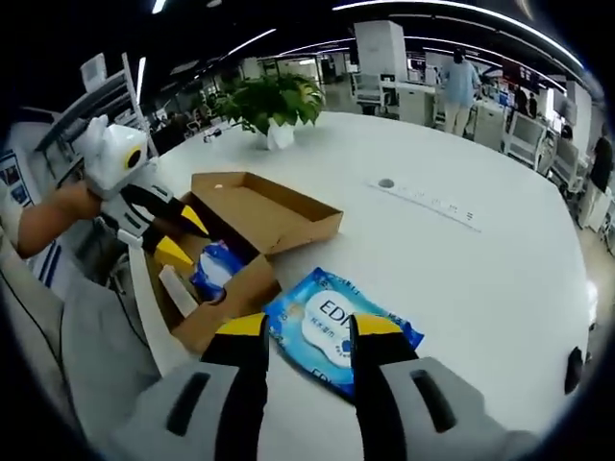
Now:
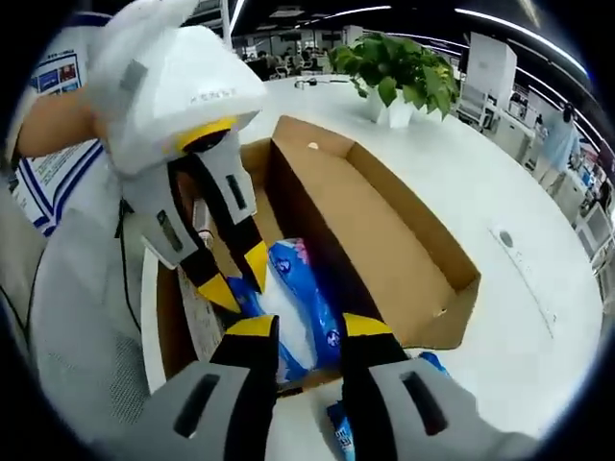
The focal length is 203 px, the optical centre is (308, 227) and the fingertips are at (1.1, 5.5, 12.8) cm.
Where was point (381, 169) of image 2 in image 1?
[266, 183]
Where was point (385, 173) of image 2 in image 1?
[269, 184]
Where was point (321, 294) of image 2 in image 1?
[237, 260]
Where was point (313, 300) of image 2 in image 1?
[234, 263]
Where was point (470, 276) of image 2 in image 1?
[330, 213]
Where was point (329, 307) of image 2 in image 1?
[241, 264]
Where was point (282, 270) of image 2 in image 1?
[214, 254]
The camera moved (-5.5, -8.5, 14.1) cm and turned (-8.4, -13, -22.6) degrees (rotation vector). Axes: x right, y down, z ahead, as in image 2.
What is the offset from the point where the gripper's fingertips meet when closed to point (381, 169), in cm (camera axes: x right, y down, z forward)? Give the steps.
Same point in image 1: (266, 183)
Lens distortion: too large to triangulate
Depth: about 29.0 cm
Right of the camera: about 11.2 cm
Down from the camera: about -8.9 cm
From the fingertips = (right, down, depth) - fingertips = (11.2, -8.9, 29.0) - (1.1, 5.5, 12.8) = (10.1, -14.4, 16.2) cm
Between the fingers? no
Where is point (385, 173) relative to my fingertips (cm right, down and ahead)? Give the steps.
Same point in image 1: (269, 184)
Lens distortion: too large to triangulate
Depth: about 28.3 cm
Right of the camera: about 11.7 cm
Down from the camera: about -8.1 cm
From the fingertips = (right, down, depth) - fingertips = (11.7, -8.1, 28.3) - (1.1, 5.5, 12.8) = (10.6, -13.6, 15.5) cm
Between the fingers? no
